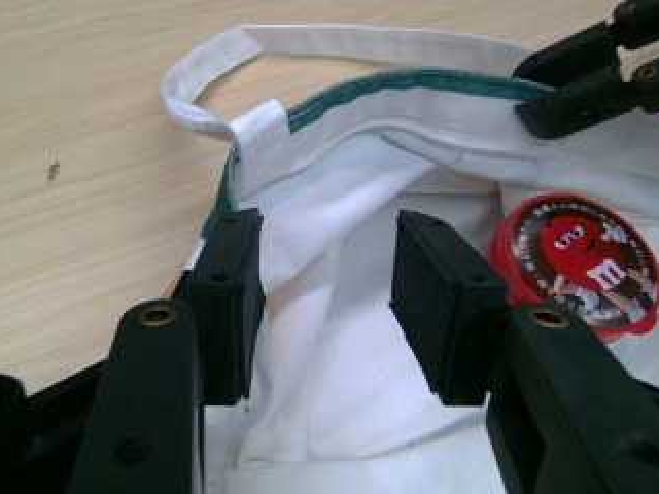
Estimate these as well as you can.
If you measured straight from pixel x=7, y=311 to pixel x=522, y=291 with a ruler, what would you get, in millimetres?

approx. 245 millimetres

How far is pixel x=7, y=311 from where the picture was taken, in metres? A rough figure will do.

approx. 0.22 metres

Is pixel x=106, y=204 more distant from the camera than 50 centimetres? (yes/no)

no

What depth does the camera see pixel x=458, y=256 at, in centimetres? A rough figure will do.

approx. 9 centimetres

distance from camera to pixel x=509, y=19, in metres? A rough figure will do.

approx. 0.40 metres

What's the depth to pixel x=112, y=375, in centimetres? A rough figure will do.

approx. 6 centimetres

